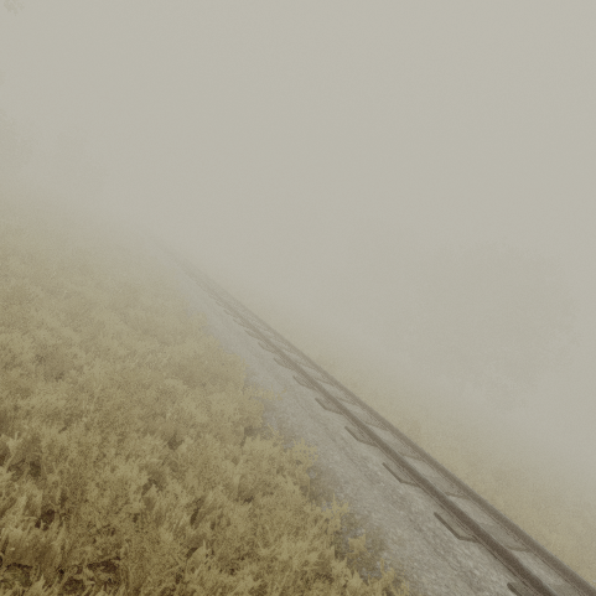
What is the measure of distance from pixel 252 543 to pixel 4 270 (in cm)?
703

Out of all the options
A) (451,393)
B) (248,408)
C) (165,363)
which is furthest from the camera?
(451,393)

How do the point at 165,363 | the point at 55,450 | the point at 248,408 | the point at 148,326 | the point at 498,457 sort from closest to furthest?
the point at 55,450 < the point at 248,408 < the point at 165,363 < the point at 148,326 < the point at 498,457

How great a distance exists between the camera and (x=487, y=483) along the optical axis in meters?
12.1

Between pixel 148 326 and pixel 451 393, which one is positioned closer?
pixel 148 326

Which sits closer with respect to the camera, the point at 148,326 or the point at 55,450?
the point at 55,450

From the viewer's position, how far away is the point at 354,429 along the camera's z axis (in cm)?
854

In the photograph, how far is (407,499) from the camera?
21.2 ft

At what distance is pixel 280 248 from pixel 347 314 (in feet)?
70.0

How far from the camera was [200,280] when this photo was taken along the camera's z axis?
20.8 metres

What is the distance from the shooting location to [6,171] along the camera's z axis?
26.5 metres

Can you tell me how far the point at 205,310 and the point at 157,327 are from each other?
541 cm

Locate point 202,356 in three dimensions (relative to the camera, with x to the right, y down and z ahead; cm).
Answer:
(-221, 133, 908)

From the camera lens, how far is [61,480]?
3580 mm

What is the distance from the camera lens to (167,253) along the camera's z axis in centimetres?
2903

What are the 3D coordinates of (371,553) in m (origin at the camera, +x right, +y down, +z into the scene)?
(0.88, 3.10, 5.02)

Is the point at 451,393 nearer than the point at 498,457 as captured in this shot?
No
